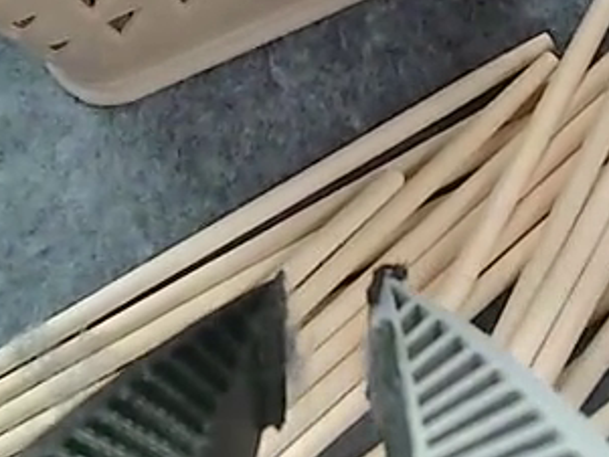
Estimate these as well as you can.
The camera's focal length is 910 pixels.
The range from the camera to the point at x=585, y=43 is 19.3 cm.
Comparing the point at x=193, y=369 and the point at x=591, y=49, the smaller distance from the camera belongs to the point at x=193, y=369.
The nearer to the camera, of the point at x=83, y=185 and the point at x=527, y=180, is the point at x=527, y=180.
The depth of the point at x=523, y=45 is 20.4 cm.
From the lens, the point at x=514, y=142 is about 19.9 cm away.
A string stretched from the point at x=527, y=180 to the point at x=585, y=43 would measure 3.2 cm.
In the real scene, the point at x=591, y=49 and the point at x=83, y=185 are separated by 12.3 cm, point to point.
